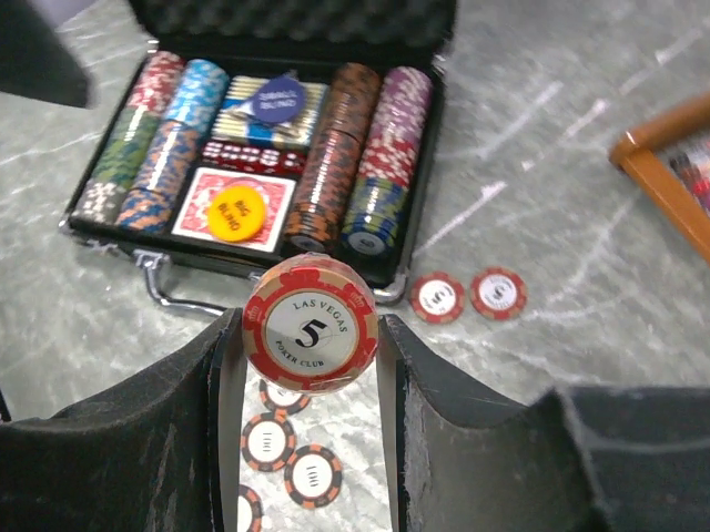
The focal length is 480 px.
**Camera-to-spot at x=234, y=381 range? In meters, please.**
Approx. 0.120 m

**Q: distance between the spot at x=60, y=491 and the spot at x=584, y=370? In meters, please.**
Approx. 0.340 m

**Tell me the distance from the viewpoint to the spot at x=60, y=491. In meters, please.**
Approx. 0.050 m

**Would you say the spot at x=75, y=311 sits under 1 m away from the camera? (Y/N)**
Y

